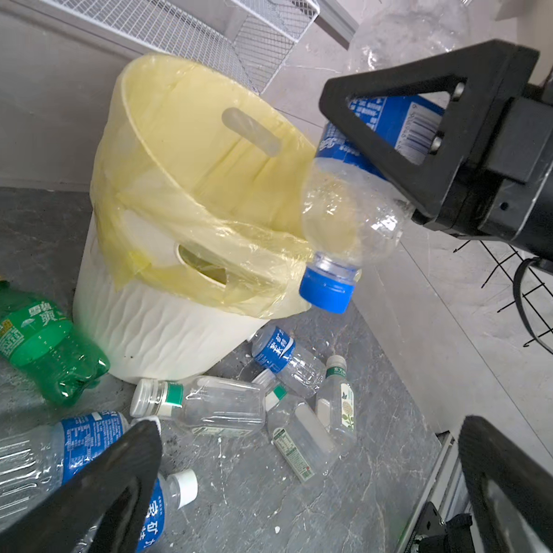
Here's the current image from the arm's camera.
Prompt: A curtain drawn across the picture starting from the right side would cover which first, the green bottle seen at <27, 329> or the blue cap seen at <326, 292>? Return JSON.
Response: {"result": "the blue cap"}

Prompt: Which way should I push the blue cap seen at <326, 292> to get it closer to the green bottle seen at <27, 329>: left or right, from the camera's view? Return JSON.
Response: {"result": "left"}

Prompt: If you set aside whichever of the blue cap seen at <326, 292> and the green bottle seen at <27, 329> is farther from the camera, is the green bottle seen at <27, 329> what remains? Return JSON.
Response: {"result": "no"}

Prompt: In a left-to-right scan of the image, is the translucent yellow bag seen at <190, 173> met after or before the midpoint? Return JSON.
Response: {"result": "before"}

